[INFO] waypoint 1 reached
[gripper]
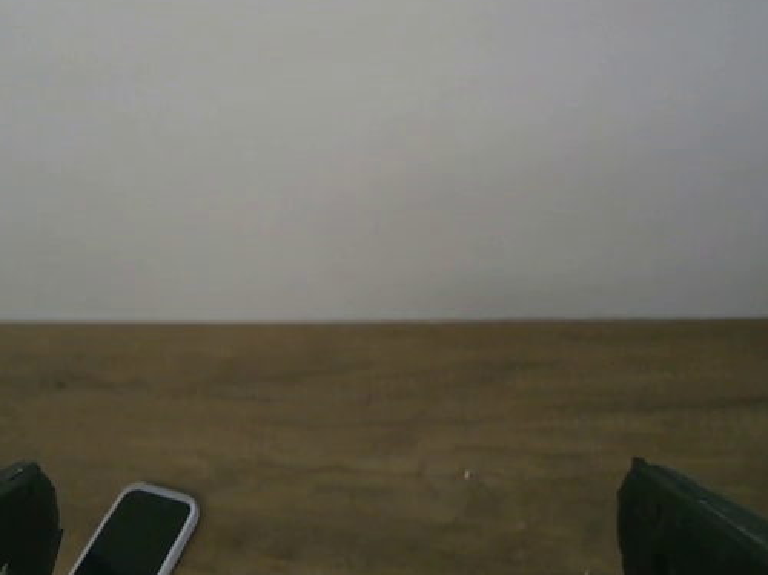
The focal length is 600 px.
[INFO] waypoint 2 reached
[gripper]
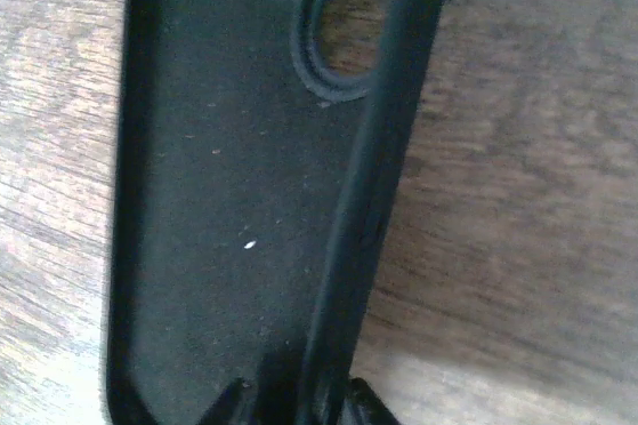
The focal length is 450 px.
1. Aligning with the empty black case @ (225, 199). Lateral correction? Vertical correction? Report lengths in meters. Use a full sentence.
Aligning the claw with the empty black case @ (225, 199) in the gripper frame takes 0.02 m to the left and 0.03 m up.
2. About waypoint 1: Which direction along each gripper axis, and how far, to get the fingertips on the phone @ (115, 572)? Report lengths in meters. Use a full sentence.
For the jaws to reach the phone @ (115, 572), they need to travel 0.17 m to the left, 0.32 m down and 0.24 m forward.
